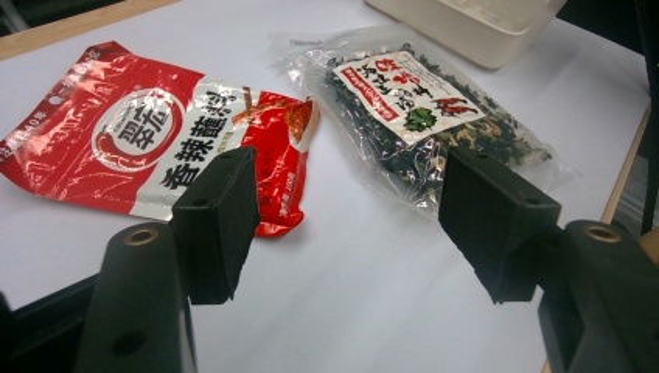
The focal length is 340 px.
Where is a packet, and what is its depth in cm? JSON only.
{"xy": [135, 120], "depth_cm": 28.1}
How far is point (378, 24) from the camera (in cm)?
43.6
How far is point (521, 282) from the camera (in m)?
0.082
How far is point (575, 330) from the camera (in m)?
0.065
